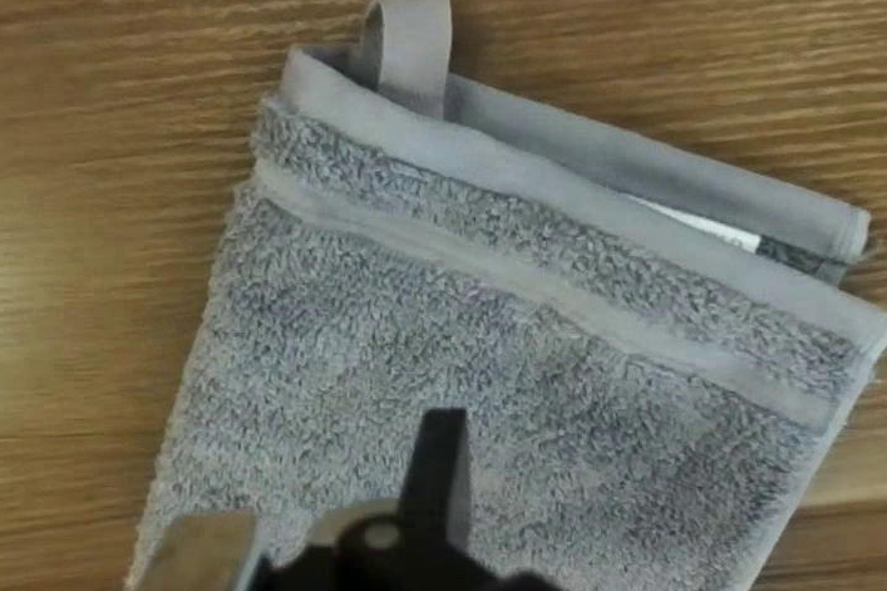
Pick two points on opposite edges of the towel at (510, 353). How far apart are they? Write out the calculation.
Actual span ≈ 17.1 cm
Endpoints: (214, 267), (829, 446)
Span in pixels = √((829 - 214)² + (446 - 267)²) = 641 px
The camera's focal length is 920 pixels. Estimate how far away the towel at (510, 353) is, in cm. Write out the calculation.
Depth = focal length · actual span / span in pixels = 920 · 17.1 / 641 = 24.5 cm
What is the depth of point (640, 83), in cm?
23.4
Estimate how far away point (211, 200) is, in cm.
24.5
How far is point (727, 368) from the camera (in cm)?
24.5
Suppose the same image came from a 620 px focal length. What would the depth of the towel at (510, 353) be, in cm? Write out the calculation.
Depth = focal length · actual span / span in pixels = 620 · 17.1 / 641 = 16.5 cm
